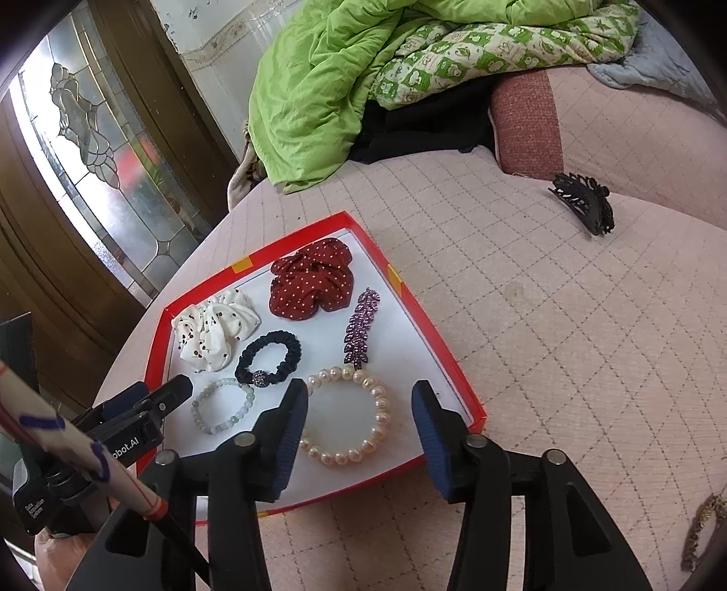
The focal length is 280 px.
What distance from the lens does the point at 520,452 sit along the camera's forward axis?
0.127 m

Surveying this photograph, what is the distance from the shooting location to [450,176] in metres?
0.333

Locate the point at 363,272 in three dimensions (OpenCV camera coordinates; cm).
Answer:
(0.4, -3.8, 25.6)

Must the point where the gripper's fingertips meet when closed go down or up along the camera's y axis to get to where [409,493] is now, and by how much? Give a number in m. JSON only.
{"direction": "down", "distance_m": 0.065}

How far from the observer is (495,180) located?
31.8 cm

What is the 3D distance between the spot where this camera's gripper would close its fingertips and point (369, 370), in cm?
6.1

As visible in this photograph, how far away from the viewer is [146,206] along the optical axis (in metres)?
0.618

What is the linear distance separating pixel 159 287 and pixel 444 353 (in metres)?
0.882

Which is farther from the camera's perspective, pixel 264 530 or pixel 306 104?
pixel 306 104

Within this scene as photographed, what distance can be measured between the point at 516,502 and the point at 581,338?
121 mm

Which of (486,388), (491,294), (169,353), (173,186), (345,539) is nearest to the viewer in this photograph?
(345,539)

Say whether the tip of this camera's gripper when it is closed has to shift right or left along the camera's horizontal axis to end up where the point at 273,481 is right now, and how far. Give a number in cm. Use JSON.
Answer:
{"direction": "left", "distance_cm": 2.4}

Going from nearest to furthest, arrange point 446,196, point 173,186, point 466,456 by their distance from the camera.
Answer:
point 466,456, point 446,196, point 173,186

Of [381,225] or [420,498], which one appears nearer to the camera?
[420,498]

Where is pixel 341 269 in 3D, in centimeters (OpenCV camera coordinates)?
(-1.5, -3.9, 24.1)

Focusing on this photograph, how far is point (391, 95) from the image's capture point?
1.156 feet

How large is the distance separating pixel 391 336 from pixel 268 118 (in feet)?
1.534

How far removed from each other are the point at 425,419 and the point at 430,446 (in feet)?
0.041

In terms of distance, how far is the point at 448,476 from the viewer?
64 mm

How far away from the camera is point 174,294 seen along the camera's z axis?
396mm

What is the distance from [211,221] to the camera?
2.708ft

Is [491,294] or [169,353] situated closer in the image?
[491,294]

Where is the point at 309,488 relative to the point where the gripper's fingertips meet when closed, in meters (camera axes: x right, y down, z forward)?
(-0.032, 0.071, 0.018)

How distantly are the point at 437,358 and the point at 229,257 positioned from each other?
13.91 inches

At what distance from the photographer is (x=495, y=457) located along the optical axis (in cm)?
6.7

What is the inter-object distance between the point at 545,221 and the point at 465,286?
136 millimetres

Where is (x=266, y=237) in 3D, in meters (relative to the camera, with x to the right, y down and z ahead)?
(-0.136, -0.112, 0.386)
